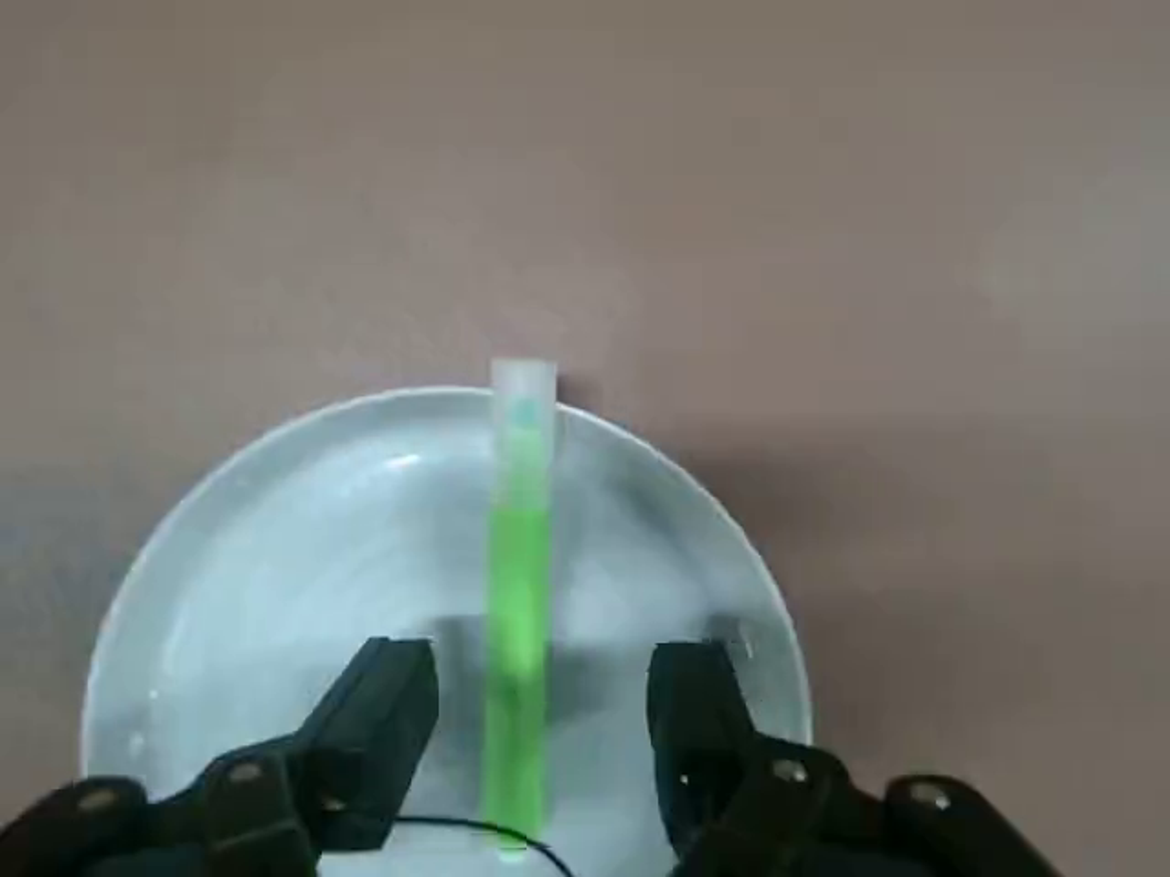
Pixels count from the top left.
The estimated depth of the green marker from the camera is 0.18m.
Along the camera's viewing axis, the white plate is 0.19m out.
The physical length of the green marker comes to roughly 0.12m.
